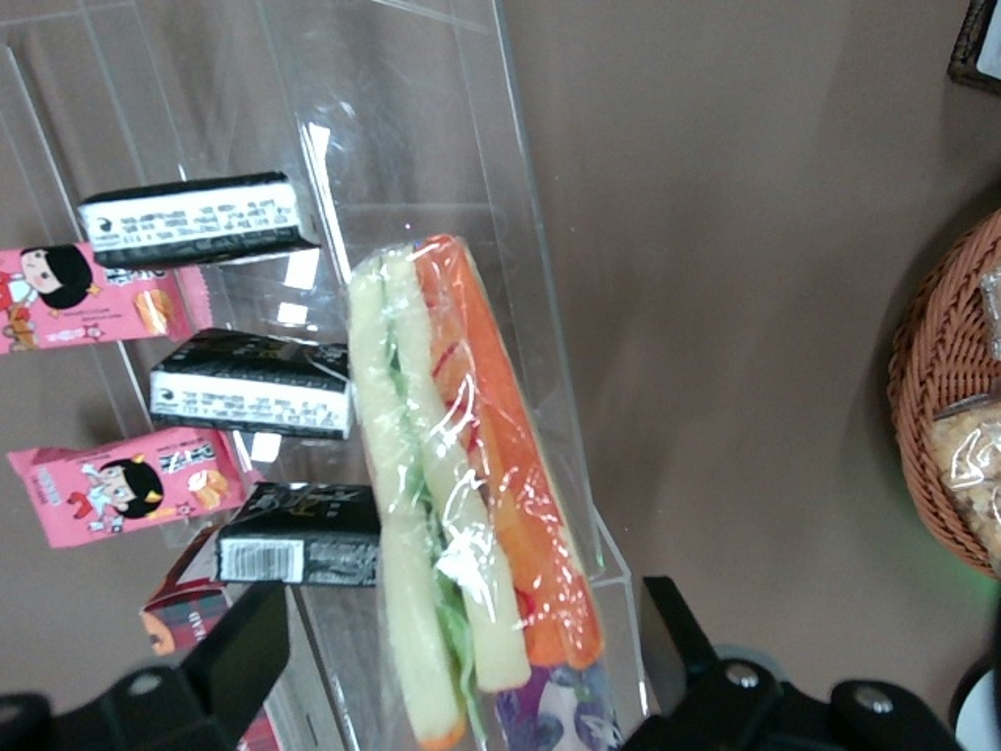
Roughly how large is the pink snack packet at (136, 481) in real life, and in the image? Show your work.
Real span ≈ 10.3 cm
Opposite edges: (32, 501), (236, 464)
Span in the image = sqrt((236 - 32)^2 + (501 - 464)^2) = 207 px
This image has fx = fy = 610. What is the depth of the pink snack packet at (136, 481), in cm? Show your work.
Distance from the camera = focal length * real span / span in the image = 610 * 10.3 / 207 = 30.4 cm
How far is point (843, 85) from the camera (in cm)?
35.7
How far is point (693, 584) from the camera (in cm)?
43.2
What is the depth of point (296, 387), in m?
0.231
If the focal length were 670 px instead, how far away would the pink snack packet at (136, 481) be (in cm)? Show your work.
Distance from the camera = focal length * real span / span in the image = 670 * 10.3 / 207 = 33.3 cm
